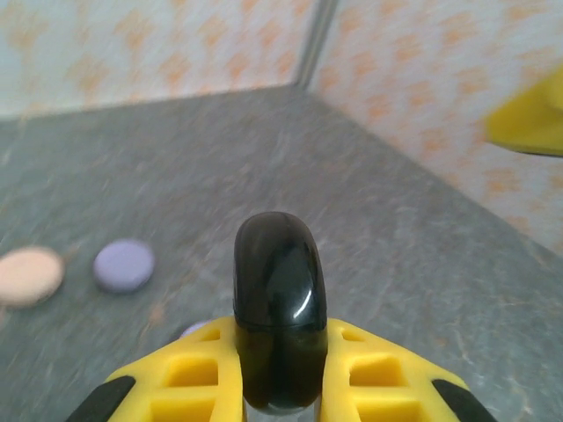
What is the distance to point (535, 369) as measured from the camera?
0.367 m

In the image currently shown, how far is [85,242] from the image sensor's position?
330 millimetres

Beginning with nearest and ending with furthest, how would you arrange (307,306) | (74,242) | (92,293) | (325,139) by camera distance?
(307,306)
(92,293)
(74,242)
(325,139)

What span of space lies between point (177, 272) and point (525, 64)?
2.025 ft

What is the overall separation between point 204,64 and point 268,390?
0.651 metres

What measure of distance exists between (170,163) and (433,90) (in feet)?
1.682

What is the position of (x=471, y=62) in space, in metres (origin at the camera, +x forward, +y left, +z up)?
(0.601, -0.340, 0.261)

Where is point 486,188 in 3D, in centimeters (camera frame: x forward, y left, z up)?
(64.7, -39.3, 4.4)

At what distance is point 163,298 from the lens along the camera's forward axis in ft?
1.014

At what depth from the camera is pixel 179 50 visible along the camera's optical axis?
1.892 feet

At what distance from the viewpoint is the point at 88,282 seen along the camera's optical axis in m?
0.300

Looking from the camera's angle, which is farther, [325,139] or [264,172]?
[325,139]

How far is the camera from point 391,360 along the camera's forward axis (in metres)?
0.068

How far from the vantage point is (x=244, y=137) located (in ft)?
1.825

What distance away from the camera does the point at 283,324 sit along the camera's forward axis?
0.066m

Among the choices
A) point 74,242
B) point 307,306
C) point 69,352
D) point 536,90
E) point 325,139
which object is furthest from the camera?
point 325,139

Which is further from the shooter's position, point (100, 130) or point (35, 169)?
point (100, 130)

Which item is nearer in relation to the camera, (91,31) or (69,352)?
(69,352)

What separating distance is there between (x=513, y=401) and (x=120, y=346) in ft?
1.192

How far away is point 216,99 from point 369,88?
33.5cm

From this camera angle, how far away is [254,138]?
22.19 inches

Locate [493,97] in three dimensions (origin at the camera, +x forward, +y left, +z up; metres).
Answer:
(0.594, -0.376, 0.199)

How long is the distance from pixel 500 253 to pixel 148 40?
625 millimetres
